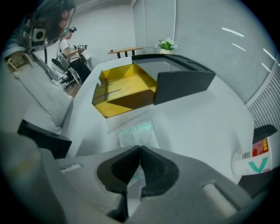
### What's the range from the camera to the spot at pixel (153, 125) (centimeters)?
13.0cm.

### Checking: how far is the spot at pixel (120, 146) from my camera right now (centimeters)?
11.3cm.

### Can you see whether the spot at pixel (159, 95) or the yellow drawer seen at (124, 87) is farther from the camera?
The yellow drawer seen at (124, 87).

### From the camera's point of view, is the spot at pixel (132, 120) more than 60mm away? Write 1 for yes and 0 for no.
1

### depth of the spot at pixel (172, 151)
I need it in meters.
0.100m.

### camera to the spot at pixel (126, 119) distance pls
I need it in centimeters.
14.1cm.

